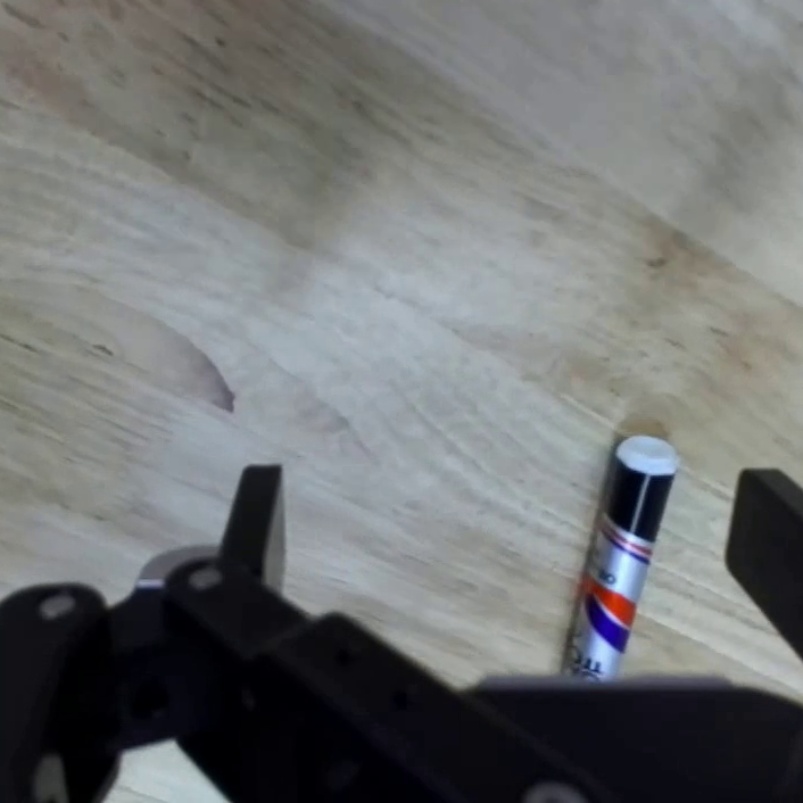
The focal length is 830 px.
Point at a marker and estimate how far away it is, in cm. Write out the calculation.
Position in the image: (647, 460)
Endpoints: (590, 549), (648, 565)
Span in the image = √((648 - 590)² + (565 - 549)²) = 60 px
Actual span ≈ 1.6 cm
Distance from the camera = focal length × actual span / span in the image = 830 × 1.6 / 60 = 22.1 cm
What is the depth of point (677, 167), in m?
0.20
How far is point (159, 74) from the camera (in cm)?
19.2
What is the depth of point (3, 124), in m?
0.20
